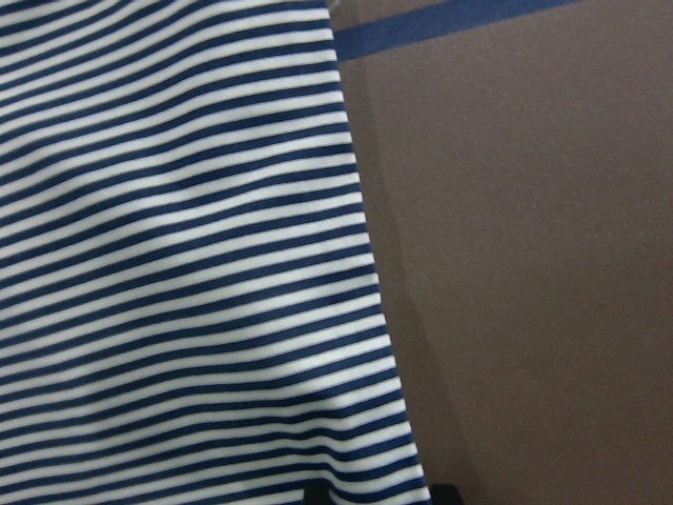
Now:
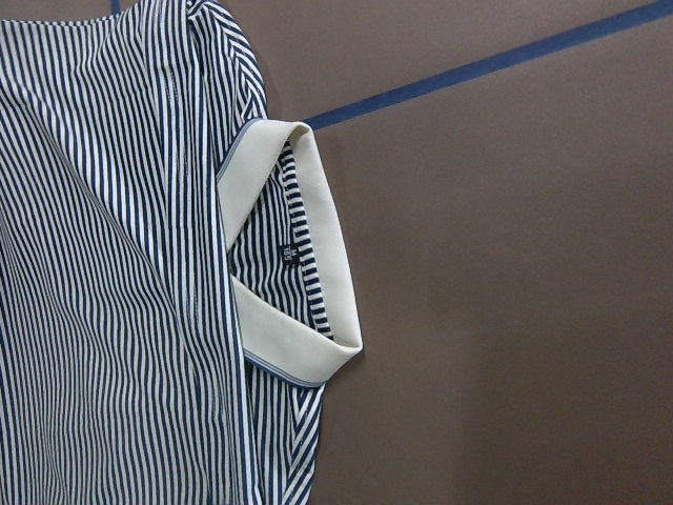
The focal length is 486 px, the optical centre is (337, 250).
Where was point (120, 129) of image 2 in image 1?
out of view
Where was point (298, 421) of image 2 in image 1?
out of view
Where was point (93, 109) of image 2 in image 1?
out of view
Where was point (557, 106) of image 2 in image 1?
[642, 101]
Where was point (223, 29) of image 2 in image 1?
out of view
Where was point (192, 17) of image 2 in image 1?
out of view
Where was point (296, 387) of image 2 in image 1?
out of view
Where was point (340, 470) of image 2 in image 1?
out of view
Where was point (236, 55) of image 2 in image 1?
out of view
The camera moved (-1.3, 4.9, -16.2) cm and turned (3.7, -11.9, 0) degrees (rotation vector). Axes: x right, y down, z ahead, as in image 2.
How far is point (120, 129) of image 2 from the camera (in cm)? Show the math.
Match in image 1: out of view, so can't triangulate
Estimated depth ≈ 39.3 cm
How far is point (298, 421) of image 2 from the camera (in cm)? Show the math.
Match in image 1: out of view, so can't triangulate
Estimated depth ≈ 31.6 cm
